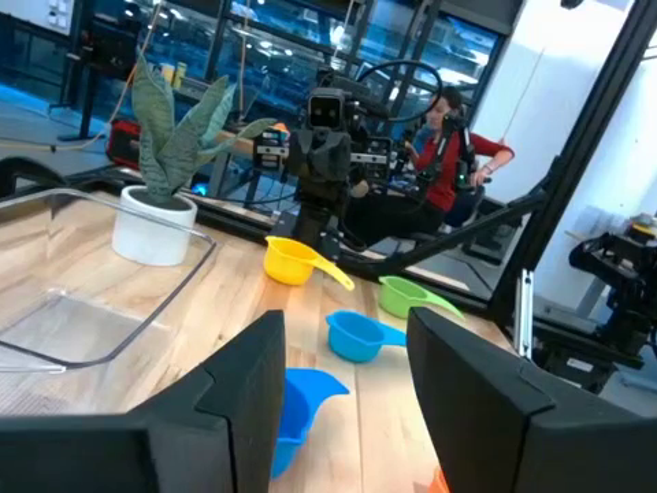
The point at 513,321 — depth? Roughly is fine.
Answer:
0.8 metres.
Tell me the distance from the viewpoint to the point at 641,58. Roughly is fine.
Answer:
0.7 metres.
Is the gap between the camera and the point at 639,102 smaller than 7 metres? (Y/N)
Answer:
Y.
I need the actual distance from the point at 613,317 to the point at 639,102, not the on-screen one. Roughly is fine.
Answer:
3.4 metres.
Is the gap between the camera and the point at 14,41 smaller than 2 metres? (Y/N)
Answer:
N.
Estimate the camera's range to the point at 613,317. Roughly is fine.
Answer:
0.9 metres.
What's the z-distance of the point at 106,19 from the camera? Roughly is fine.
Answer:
3.5 metres.
